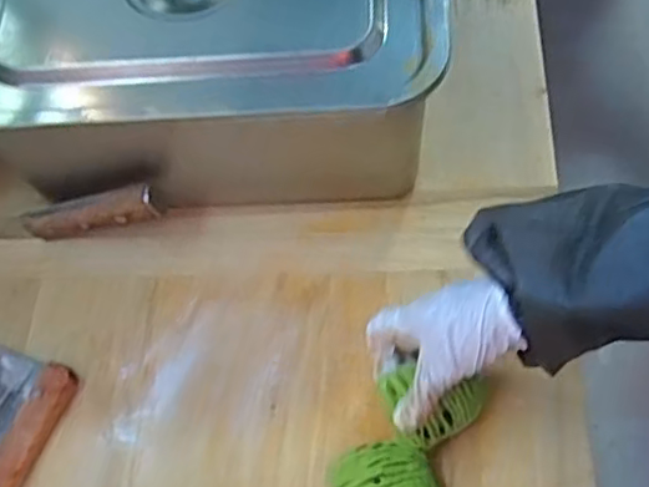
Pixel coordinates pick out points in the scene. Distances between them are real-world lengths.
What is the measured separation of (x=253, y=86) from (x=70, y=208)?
20.8cm

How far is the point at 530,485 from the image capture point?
1.708 feet

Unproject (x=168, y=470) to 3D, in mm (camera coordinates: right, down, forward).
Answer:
(-114, 168, 555)

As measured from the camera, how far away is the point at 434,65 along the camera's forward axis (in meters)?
0.53

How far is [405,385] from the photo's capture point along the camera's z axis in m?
0.51

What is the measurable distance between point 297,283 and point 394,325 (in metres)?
0.13

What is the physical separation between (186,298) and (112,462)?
0.14m

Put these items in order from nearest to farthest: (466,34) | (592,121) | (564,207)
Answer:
1. (564,207)
2. (466,34)
3. (592,121)

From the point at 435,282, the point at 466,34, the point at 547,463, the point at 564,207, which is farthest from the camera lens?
the point at 466,34

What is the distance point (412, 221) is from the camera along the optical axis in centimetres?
64.7

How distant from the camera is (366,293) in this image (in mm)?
614

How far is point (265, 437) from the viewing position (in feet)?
1.81

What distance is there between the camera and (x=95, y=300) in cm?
64.7

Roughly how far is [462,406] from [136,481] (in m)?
0.25

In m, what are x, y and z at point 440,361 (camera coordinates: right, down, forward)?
(0.076, 0.078, 0.483)

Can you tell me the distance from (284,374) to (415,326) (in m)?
0.13

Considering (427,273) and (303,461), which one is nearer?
(303,461)

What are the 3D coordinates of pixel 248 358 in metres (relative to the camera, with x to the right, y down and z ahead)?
(-0.058, 0.090, 0.585)

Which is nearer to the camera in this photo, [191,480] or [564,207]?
[564,207]

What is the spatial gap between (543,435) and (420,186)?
0.24 meters

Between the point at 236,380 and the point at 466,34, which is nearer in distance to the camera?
the point at 236,380

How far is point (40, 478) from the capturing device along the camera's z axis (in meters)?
0.56

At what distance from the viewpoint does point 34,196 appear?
2.307 ft
